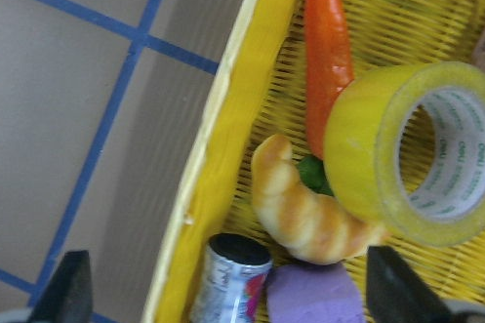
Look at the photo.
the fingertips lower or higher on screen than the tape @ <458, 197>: Lower
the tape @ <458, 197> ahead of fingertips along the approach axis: 133 mm
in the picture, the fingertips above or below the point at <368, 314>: Above
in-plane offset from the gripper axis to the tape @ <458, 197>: Right: 161 mm; down: 24 mm
